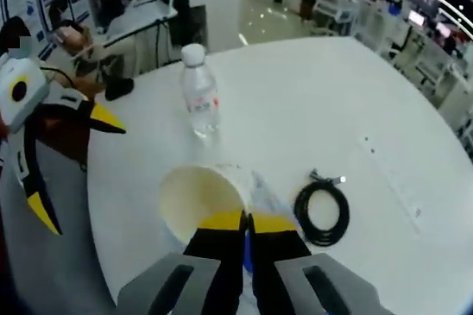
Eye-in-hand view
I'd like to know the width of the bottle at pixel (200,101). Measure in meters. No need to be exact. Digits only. 0.05
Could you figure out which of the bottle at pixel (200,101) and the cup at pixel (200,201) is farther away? bottle
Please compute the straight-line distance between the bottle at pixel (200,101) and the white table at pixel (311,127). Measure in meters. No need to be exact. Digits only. 0.24
